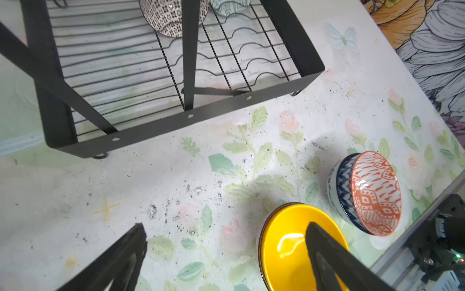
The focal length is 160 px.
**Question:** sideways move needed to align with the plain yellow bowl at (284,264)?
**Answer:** Approximately 3.2 in right.

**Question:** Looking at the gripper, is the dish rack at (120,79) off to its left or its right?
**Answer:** Should be left.

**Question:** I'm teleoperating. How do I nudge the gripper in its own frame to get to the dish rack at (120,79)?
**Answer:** Shift 6.9 in left, 2.0 in up and 9.0 in forward.

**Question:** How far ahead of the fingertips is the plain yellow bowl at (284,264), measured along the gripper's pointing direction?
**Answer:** Looks like 2.6 in.

